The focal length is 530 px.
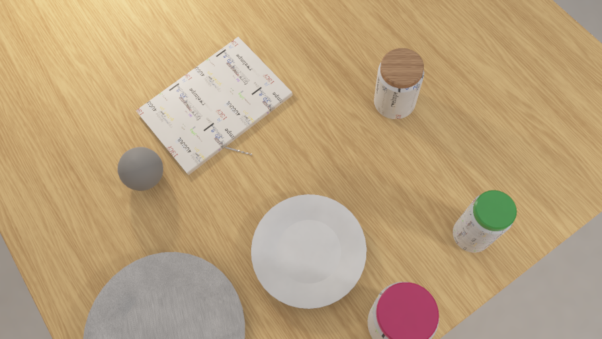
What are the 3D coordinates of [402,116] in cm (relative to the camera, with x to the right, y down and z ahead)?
(17.6, -9.1, 91.5)

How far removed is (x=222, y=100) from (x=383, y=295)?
18.30 inches

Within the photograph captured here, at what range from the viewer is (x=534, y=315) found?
5.310ft

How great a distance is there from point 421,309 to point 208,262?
1.126 ft

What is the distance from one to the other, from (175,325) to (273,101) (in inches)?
16.01

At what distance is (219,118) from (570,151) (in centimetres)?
60.0

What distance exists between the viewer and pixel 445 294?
0.814 meters

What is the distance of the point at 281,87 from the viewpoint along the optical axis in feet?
3.122

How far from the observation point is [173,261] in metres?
0.843

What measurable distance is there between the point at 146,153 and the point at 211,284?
0.235 m

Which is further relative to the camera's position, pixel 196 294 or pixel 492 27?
pixel 492 27

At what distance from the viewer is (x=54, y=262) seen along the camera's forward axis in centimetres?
87.0

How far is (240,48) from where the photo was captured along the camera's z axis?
987mm

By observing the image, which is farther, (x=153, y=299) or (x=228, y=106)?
(x=228, y=106)

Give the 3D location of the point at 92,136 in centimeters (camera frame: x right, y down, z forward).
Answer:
(-37.4, -6.0, 95.0)

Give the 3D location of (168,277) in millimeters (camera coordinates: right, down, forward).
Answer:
(-209, 171, 841)

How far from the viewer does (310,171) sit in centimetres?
90.1

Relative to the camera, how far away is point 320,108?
0.943 metres

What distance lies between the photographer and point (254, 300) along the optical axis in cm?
82.8

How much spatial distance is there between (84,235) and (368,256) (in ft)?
1.540

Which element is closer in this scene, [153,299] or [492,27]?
[153,299]
